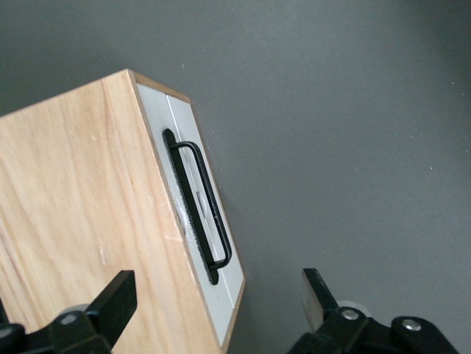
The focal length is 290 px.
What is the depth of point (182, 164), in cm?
36.2
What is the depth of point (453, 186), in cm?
45.5
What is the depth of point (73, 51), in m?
0.524
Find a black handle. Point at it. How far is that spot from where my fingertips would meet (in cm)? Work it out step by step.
Where the fingertips would meet: pixel (219, 288), depth ≈ 16.4 cm
Black handle: pixel (213, 265), depth ≈ 36.3 cm
Forward = object depth − fingertip depth = 36.3 − 16.4 = 19.9 cm
Right of the fingertips ≈ -2.0 cm
Down from the fingertips ≈ 4.6 cm
Straight-line distance = √(forward² + right² + down²) = √(19.9² + (-2.0)² + 4.6²) = 20.5 cm
